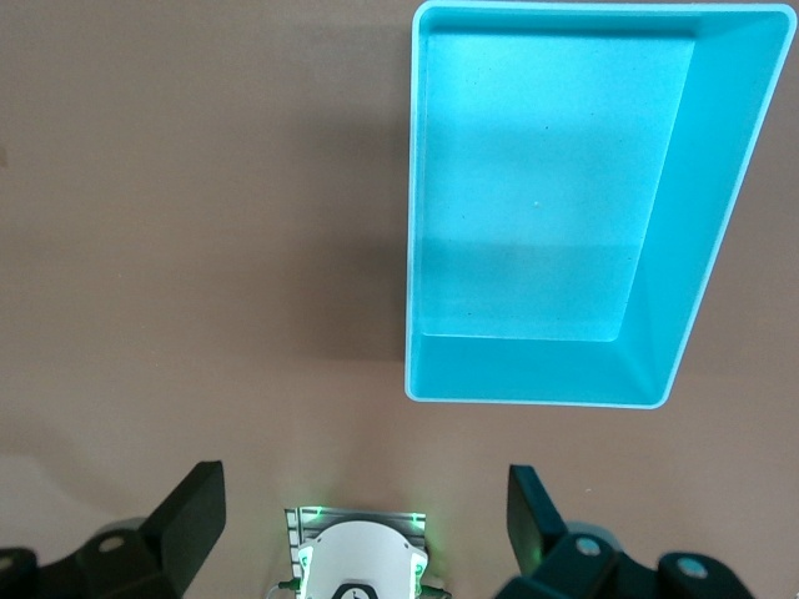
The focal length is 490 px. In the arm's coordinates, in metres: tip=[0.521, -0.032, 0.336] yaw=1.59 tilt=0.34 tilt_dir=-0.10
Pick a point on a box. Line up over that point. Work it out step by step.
Box: pixel (705, 248)
Where the gripper would land: (401, 210)
Offset right in the image ~ 0.245 m
Offset up in the image ~ -0.005 m
Image right, in the arm's axes = (cos(yaw), sin(yaw)) = (cos(1.59), sin(1.59)) = (-0.019, 1.000)
Image up, in the arm's axes = (-sin(yaw), cos(yaw)) = (-1.000, -0.019)
Move = offset right * image right + offset up * image up = 0.245 * (-0.019, 1.000) + (-0.005) * (-1.000, -0.019) = (0.000, 0.245) m
Goal = tip + move = (0.521, -0.032) + (0.000, 0.245) = (0.521, 0.213) m
Distance to move = sqrt(0.000**2 + 0.245**2) = 0.245 m
Lined up before the move (within 0.02 m)? 0.245 >= 0.02, so no
